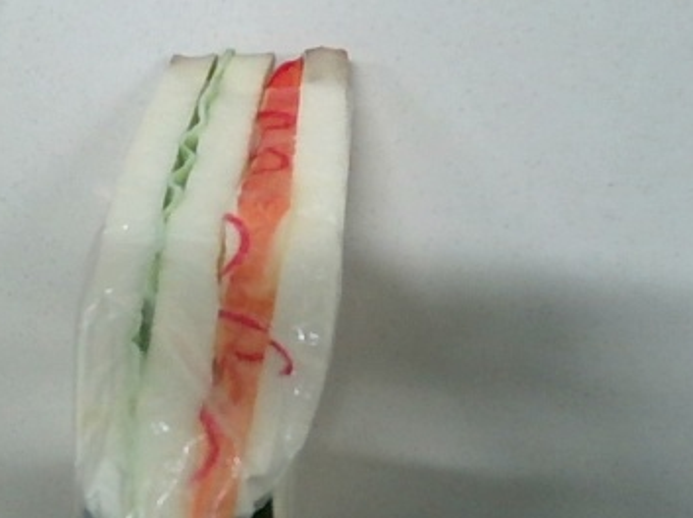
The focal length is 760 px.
**Question:** Estimate how far from the lens pixel <452, 169> is.
**Answer:** Maybe 202 mm.

**Question:** What is the depth value of pixel <570, 22>?
**Answer:** About 196 mm from the camera.

**Question:** Say whether pixel <315, 138> sits closer to the lens than pixel <277, 65> does.
**Answer:** Yes

**Question:** What distance separates pixel <132, 483> from the camera?
**Answer:** Maybe 122 mm.

**Question:** Length of the straight line joining pixel <132, 483> and pixel <315, 138>?
**Answer:** That's roughly 82 mm.

